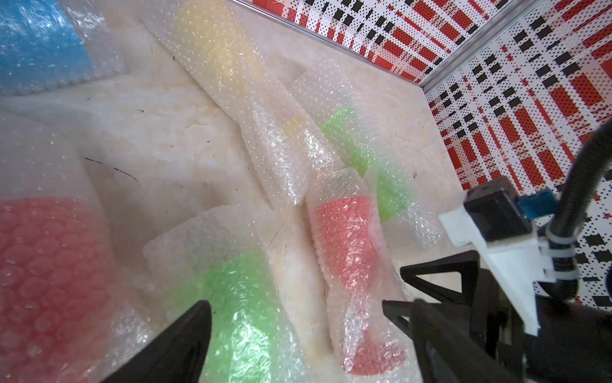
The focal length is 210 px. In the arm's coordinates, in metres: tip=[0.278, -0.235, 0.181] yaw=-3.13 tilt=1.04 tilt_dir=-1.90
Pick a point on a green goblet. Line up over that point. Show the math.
Green goblet: at (232, 291)
Where the gripper would land: (251, 310)
Error right in the image ≈ -0.016 m
Error up in the image ≈ 0.012 m
Image right, in the arm's axes = (cos(yaw), sin(yaw)) = (cos(-3.13), sin(-3.13)) = (-1.000, -0.012)
Image up, in the arm's axes = (-sin(yaw), cos(yaw)) = (0.012, -1.000)
Move = error right × image right + error up × image up = -0.016 × (-1.000, -0.012) + 0.012 × (0.012, -1.000) = (0.016, -0.012) m
Target = tip + move = (0.278, -0.235) + (0.016, -0.012) = (0.294, -0.247) m
Length of the move = √(0.016² + (-0.012)²) = 0.02000 m
Already lined up (within 0.02 m)? 0.02000 ≥ 0.02, so no
